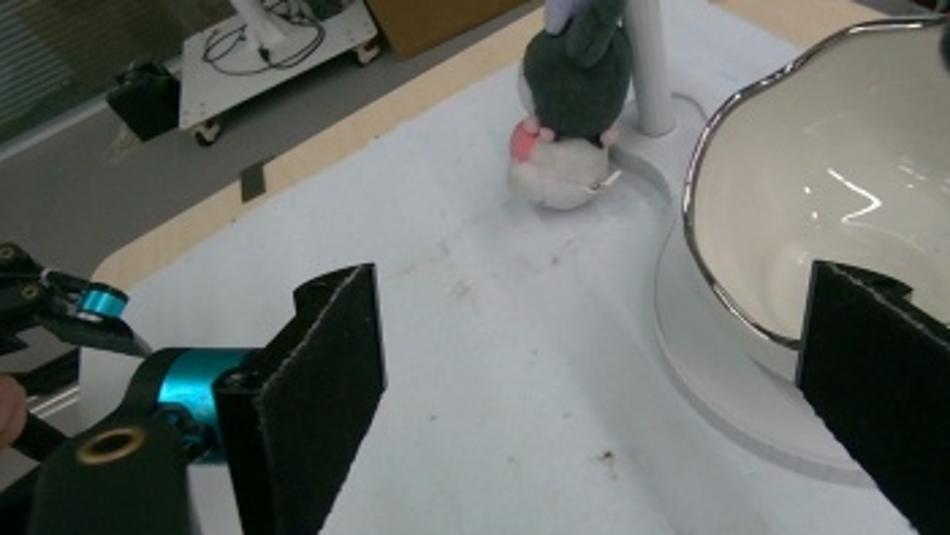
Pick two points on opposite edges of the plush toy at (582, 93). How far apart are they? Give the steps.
Actual span ≈ 5.2 cm
Edges: (520, 84), (622, 100)
Span in the image = √((622 - 520)² + (100 - 84)²) = 103 px
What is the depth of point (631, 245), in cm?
31.5
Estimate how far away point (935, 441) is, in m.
0.07
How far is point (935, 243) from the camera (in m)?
0.23
